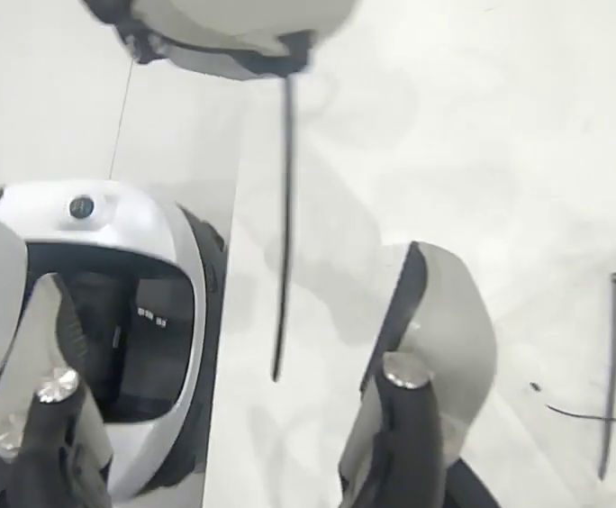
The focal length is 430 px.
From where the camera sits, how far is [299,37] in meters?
0.099

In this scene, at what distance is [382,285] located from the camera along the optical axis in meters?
0.247

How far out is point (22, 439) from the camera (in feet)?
0.221

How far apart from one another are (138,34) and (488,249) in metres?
0.194

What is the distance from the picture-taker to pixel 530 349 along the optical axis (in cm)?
22.3

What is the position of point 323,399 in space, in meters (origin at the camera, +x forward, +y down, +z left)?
(0.236, 0.078, -0.012)

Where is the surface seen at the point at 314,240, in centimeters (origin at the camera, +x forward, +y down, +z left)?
(26.3, -0.9, -0.7)

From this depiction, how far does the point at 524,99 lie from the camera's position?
0.258 meters

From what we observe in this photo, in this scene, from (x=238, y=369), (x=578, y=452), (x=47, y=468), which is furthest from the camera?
(x=238, y=369)

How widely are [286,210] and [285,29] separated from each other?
17.7 cm

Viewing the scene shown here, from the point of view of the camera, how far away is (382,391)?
0.081m

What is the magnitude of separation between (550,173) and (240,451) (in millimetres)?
220

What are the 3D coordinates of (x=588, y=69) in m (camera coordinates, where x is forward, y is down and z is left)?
(0.255, -0.098, -0.148)

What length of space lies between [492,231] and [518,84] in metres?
0.086

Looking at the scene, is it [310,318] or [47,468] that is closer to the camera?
[47,468]

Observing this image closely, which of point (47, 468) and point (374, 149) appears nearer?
point (47, 468)

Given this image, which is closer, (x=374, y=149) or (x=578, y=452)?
(x=578, y=452)

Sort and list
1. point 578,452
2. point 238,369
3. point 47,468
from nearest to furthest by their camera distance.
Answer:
point 47,468
point 578,452
point 238,369

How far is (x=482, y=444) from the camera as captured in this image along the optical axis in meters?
0.216

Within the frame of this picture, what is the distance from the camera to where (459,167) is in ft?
0.840

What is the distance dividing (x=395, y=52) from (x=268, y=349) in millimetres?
199

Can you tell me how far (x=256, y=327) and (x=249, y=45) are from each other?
0.610 feet

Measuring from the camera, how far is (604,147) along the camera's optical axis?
242mm
